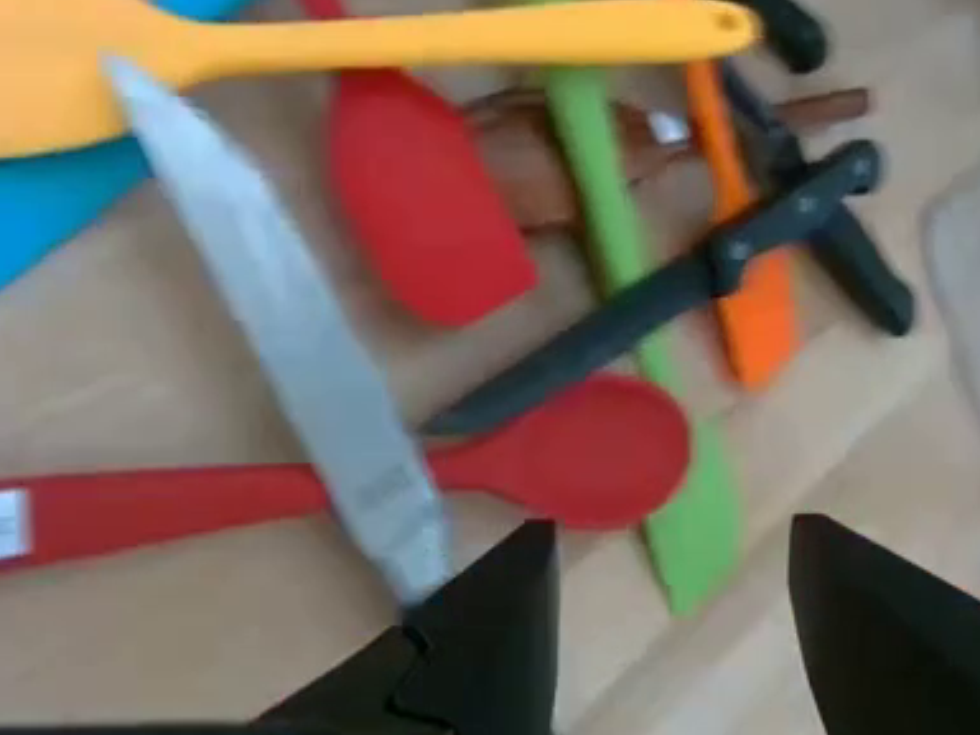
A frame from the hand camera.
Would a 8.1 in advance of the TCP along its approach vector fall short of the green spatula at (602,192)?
No
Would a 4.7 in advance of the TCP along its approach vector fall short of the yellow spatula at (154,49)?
No
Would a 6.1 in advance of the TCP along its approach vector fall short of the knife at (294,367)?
No
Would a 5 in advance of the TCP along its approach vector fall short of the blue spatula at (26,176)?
No
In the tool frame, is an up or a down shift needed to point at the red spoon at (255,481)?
Down
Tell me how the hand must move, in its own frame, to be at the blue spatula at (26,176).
Left by 4.9 in / up by 1.6 in / forward by 2.8 in
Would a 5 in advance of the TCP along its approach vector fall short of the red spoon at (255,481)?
No
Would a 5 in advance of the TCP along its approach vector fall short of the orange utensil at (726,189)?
Yes
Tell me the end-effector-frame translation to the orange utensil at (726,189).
Right by 1.3 in / up by 1.1 in / forward by 7.2 in
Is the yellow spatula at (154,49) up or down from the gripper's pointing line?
Up
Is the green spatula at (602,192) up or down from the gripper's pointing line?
Up
